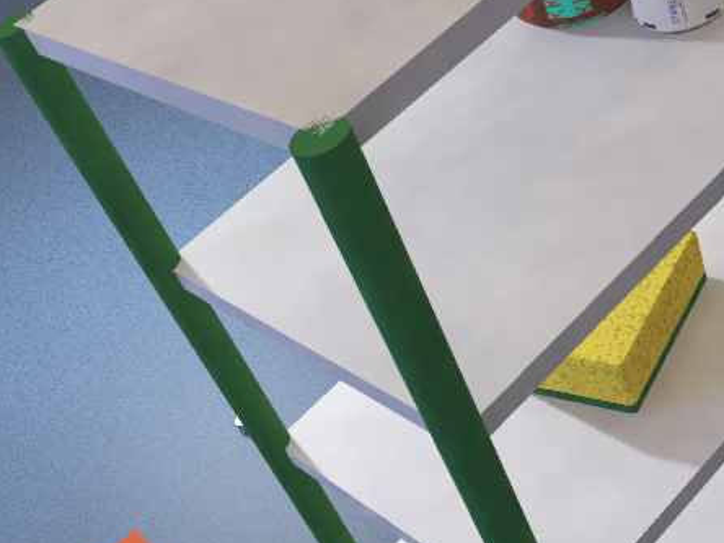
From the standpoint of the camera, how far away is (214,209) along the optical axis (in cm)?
130.8

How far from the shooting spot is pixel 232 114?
0.441 metres

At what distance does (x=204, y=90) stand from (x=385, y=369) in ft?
0.514

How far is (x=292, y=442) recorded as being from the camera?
75.0 centimetres

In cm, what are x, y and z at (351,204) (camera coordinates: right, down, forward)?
(-0.4, -2.2, 40.2)

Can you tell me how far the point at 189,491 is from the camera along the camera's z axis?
3.277 feet

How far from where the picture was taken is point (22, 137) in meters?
1.609

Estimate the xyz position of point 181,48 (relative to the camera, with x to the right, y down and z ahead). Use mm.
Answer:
(-72, -89, 484)

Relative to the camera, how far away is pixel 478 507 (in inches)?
19.87

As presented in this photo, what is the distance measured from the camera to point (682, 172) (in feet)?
1.845

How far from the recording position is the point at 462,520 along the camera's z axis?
657 mm

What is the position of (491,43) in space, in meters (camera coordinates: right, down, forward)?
(0.076, -0.134, 0.710)

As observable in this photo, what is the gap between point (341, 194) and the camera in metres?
0.399
